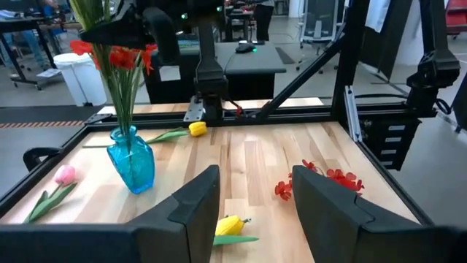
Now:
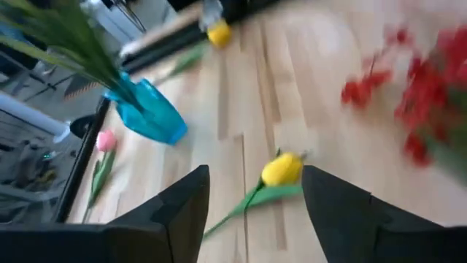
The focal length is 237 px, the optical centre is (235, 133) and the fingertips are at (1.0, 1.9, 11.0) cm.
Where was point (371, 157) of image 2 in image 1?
[286, 232]
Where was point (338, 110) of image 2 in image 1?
[270, 200]
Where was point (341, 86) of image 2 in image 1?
[274, 185]
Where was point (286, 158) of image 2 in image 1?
[234, 217]
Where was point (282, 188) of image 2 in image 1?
[227, 238]
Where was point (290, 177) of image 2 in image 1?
[235, 231]
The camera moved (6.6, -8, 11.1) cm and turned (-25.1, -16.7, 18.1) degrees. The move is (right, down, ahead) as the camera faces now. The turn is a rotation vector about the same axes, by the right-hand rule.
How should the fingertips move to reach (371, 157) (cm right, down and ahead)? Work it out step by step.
Same point in image 1: (286, 232)
Lens distortion: small
Without the rotation = (286, 232) rotated by (25.1, 16.7, -18.1) degrees = (373, 96)
Parallax in y = 96 - 157 = -61 px
Pixels from centre = 96 - 133 = -37 px
Depth = (focal length * move down - pixels from centre * move ahead) / parallax = (237 * (-8) - (-37) * 11.1) / (-61) = (-1896 - (-410.7)) / (-61) = -1485.3 / (-61) = 24.3 cm
Right of the camera = (x - centre x) * depth / focal length = (371 - 235) * 24.3 / 237 = 13.9 cm
Down from the camera = (y - centre y) * depth / focal length = (157 - 133) * 24.3 / 237 = 2.5 cm
Offset = (right, down, depth) - fingertips = (13.9, 2.5, 24.3) - (1.0, 1.9, 11.0) = (12.9, 0.6, 13.3) cm
If I closed now, would that point be between the fingertips? no
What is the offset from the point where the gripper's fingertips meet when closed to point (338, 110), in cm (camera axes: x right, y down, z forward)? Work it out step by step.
Same point in image 1: (270, 200)
Lens distortion: small
Without the rotation = (270, 200) rotated by (25.1, 16.7, -18.1) degrees = (349, 69)
Parallax in y = 69 - 110 = -41 px
Pixels from centre = 69 - 133 = -64 px
Depth = (focal length * move down - pixels from centre * move ahead) / parallax = (237 * (-8) - (-64) * 11.1) / (-41) = (-1896 - (-710.4)) / (-41) = -1185.6 / (-41) = 28.9 cm
Right of the camera = (x - centre x) * depth / focal length = (338 - 235) * 28.9 / 237 = 12.6 cm
Down from the camera = (y - centre y) * depth / focal length = (110 - 133) * 28.9 / 237 = -2.8 cm
Offset = (right, down, depth) - fingertips = (12.6, -2.8, 28.9) - (1.0, 1.9, 11.0) = (11.6, -4.7, 17.9) cm
If I closed now, would that point be between the fingertips? no
